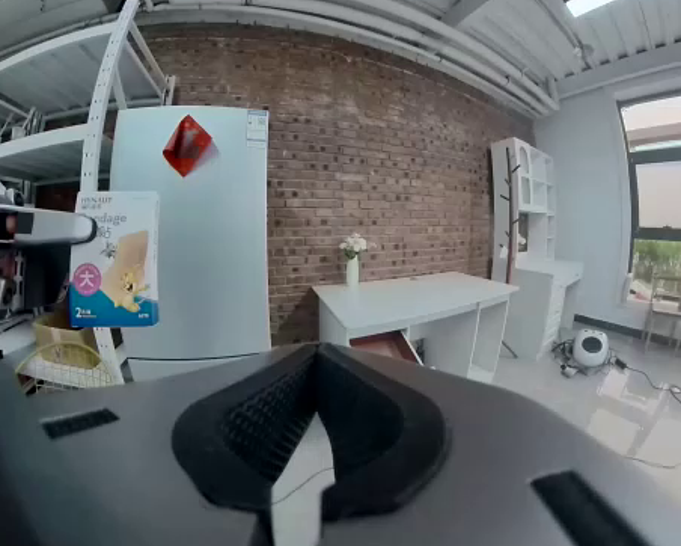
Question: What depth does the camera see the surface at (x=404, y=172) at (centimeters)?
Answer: Roughly 153.9 cm from the viewpoint.

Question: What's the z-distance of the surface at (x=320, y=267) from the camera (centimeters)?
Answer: Estimated at 144.0 cm.

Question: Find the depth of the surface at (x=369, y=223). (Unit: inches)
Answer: 59.4 in, roughly.

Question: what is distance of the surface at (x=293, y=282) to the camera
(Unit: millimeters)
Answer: I'd say 1396 mm.

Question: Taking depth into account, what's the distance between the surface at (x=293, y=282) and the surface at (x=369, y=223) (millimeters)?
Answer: Straight line: 639 mm.

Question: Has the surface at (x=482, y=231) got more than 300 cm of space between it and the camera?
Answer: no

